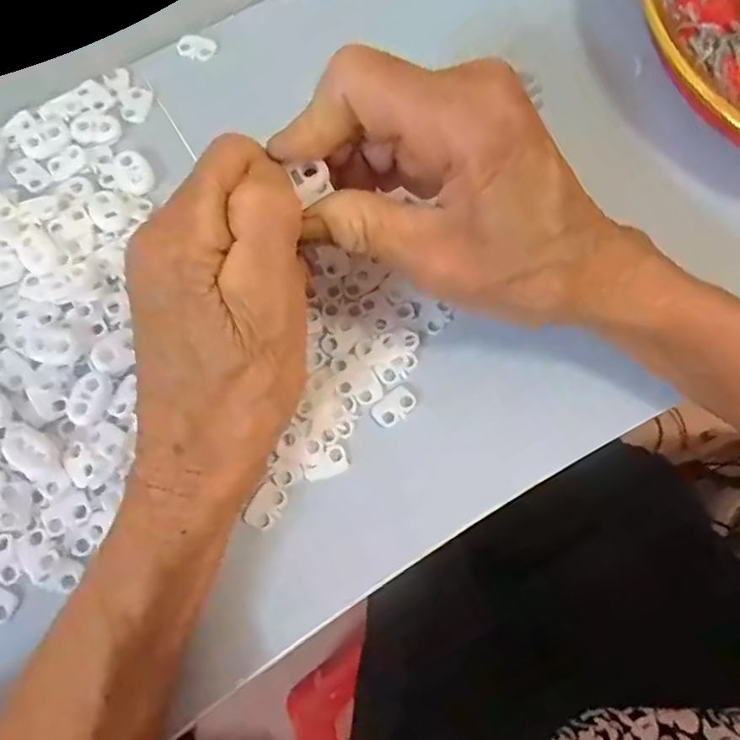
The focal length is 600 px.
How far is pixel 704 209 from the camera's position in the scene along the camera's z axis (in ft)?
0.912

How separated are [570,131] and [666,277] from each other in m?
0.117

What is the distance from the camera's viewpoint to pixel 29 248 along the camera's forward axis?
10.03 inches

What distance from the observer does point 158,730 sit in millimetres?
198

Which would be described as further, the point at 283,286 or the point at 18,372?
the point at 18,372

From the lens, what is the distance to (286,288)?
7.14 inches

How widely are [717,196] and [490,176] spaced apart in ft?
0.519

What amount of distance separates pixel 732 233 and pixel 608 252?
117mm

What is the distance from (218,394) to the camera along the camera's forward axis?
0.585 ft

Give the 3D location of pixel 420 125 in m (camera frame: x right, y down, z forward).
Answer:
(0.015, -0.072, 0.177)

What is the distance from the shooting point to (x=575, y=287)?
19.7 cm

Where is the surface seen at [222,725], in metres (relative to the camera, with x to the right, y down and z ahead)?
(-0.228, 0.548, 0.928)

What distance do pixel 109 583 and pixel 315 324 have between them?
0.413 ft

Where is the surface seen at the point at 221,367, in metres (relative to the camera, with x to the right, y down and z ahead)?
(-0.044, -0.001, 0.177)

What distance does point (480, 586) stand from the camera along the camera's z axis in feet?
1.352

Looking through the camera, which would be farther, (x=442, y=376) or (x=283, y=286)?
(x=442, y=376)

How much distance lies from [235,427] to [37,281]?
5.43 inches

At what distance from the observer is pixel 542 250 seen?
0.627 ft

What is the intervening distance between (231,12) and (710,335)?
0.264 m

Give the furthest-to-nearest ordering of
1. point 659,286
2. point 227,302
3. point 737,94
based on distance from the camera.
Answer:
point 737,94
point 659,286
point 227,302

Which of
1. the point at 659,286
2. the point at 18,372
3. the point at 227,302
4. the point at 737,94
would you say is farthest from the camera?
the point at 737,94

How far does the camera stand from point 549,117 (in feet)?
0.952

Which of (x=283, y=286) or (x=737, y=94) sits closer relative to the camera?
(x=283, y=286)
